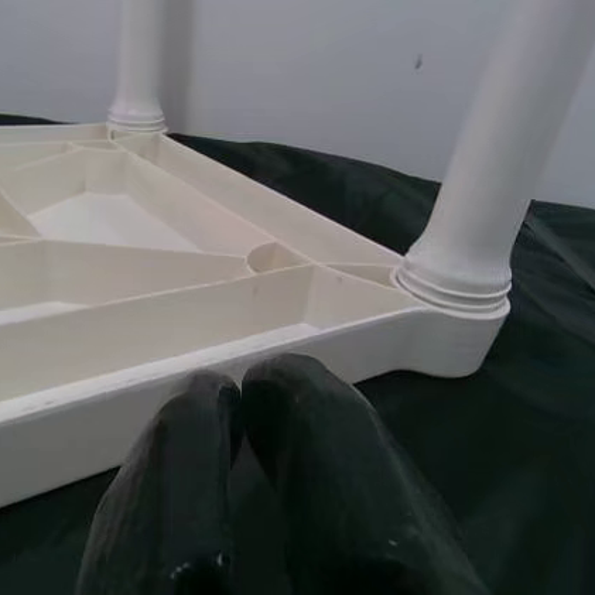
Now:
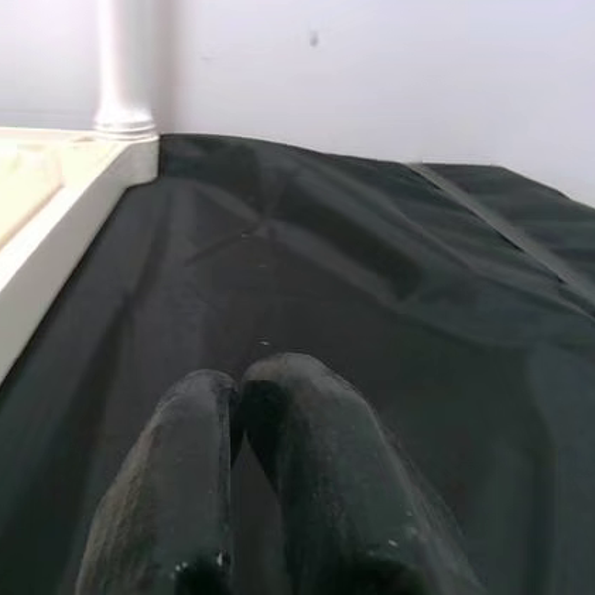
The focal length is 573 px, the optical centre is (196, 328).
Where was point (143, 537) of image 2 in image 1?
on the gripper
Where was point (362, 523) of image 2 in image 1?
on the gripper
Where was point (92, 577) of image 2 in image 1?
on the gripper
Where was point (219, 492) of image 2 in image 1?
on the gripper
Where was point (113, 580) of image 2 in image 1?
on the gripper
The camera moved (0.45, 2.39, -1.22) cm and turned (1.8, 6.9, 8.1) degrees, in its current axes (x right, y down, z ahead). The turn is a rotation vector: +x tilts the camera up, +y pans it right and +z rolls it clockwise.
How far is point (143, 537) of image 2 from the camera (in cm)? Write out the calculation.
In image 1: it moves with the camera, so can't triangulate
Estimated depth ≈ 5.9 cm
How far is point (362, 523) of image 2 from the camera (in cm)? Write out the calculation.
In image 1: it moves with the camera, so can't triangulate
Estimated depth ≈ 5.8 cm
